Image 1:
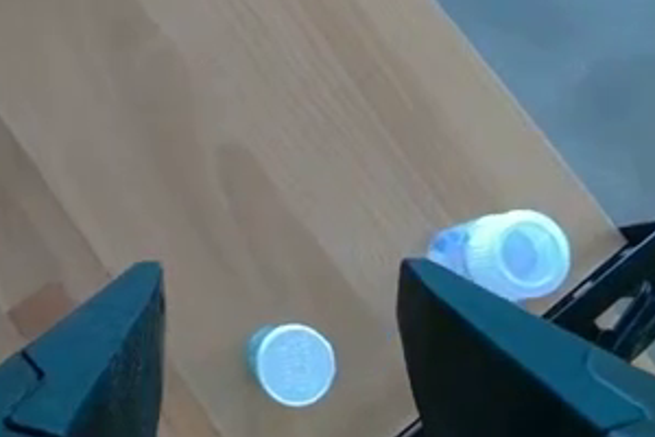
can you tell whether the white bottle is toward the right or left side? right
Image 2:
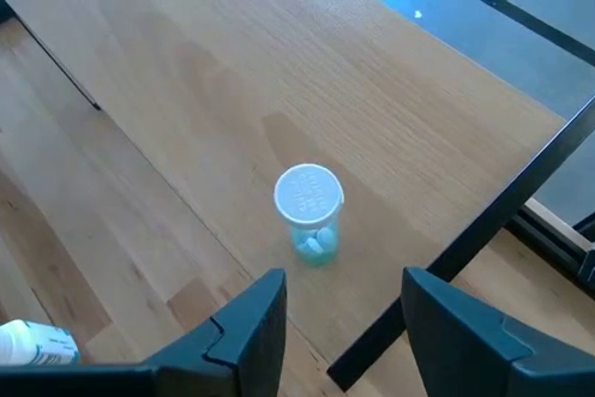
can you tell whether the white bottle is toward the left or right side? left
